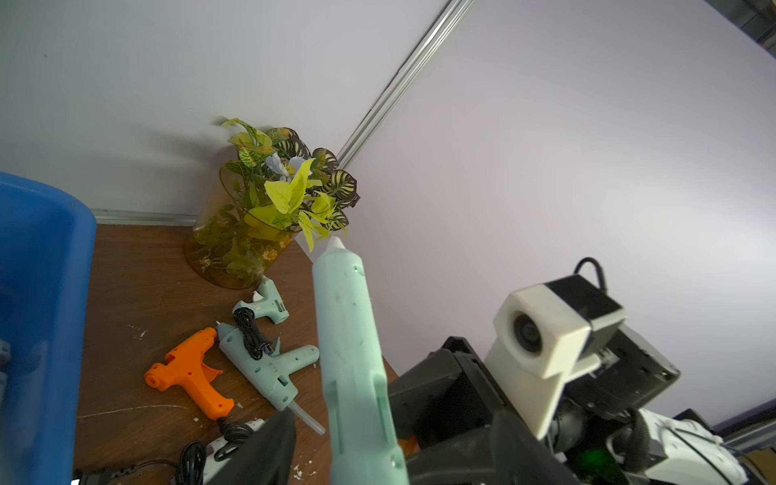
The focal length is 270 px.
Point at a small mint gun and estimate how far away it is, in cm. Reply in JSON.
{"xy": [269, 302], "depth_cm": 52.6}
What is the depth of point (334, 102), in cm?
59.7
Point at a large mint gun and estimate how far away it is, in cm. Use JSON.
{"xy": [269, 368], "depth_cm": 42.6}
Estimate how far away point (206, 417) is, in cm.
36.0
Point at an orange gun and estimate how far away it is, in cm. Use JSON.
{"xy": [188, 378], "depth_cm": 35.3}
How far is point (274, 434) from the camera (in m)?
0.08
